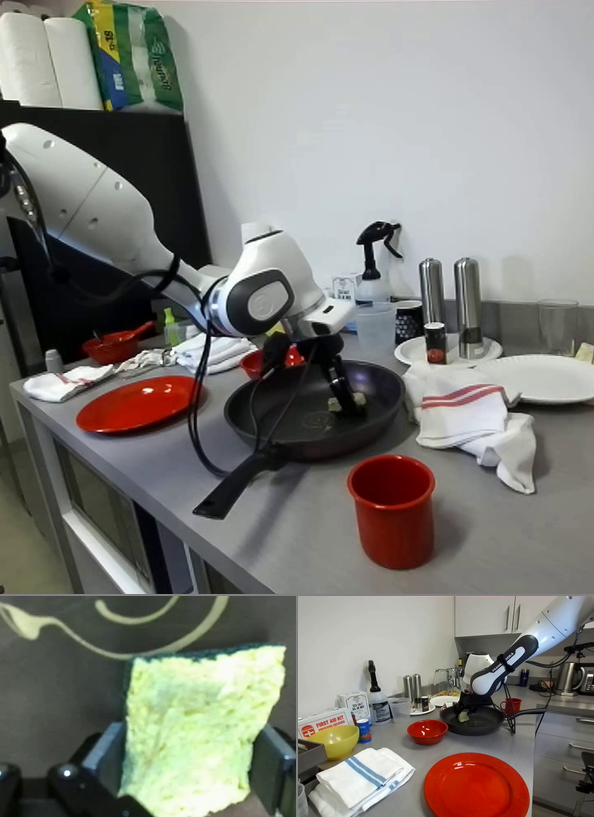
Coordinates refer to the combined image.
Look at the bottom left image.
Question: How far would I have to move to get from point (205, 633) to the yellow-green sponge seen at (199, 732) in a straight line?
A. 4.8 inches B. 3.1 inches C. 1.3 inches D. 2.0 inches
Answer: C

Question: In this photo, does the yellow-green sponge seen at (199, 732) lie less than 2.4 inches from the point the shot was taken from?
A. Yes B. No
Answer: B

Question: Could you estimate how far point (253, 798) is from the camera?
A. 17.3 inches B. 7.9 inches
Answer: B

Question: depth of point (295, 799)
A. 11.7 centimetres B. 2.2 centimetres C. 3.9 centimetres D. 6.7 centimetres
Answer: A

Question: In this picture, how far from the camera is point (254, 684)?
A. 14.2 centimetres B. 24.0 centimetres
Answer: A

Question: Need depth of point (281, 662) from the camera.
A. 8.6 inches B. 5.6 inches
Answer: B

